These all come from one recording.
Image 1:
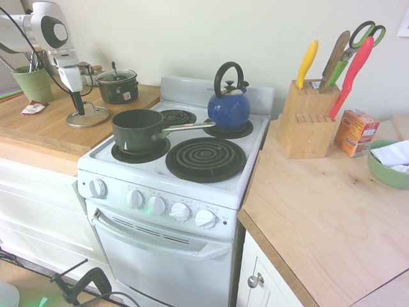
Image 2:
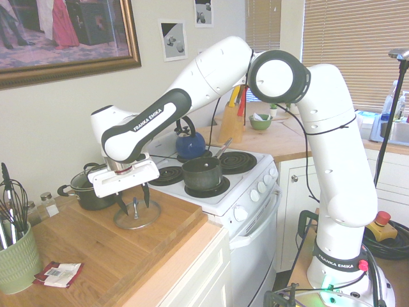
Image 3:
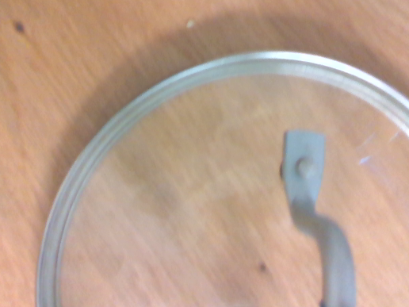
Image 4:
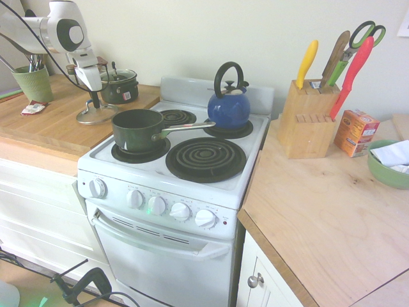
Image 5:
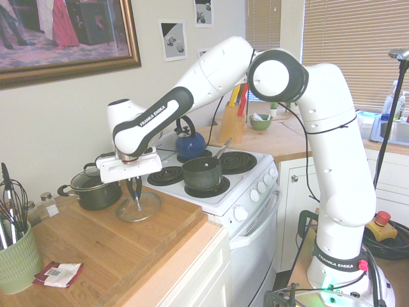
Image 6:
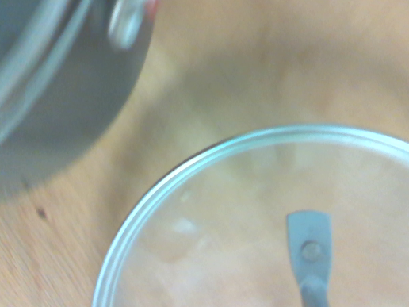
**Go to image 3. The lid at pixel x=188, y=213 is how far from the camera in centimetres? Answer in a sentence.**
The estimated depth of the lid at pixel x=188, y=213 from the camera is 17.8 cm.

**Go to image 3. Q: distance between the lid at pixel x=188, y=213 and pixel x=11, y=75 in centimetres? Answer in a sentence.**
Pixel x=11, y=75 lies at a distance from the lid at pixel x=188, y=213 of about 7.9 cm.

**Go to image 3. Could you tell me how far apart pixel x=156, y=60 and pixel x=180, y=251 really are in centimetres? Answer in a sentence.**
The vector from pixel x=156, y=60 to pixel x=180, y=251 has a length of 7.1 cm.

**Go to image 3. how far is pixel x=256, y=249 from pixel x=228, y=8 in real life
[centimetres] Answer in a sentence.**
Between pixel x=228, y=8 and pixel x=256, y=249, the distance is 9.0 cm.

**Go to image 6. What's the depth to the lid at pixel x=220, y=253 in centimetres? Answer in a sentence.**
The lid at pixel x=220, y=253 appears at a camera distance of 20.1 cm.

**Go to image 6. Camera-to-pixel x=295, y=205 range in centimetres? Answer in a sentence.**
The camera is separated from pixel x=295, y=205 by 20.1 cm.

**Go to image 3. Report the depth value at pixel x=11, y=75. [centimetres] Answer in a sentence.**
As far as I can tell, pixel x=11, y=75 is 16.9 cm from the camera.

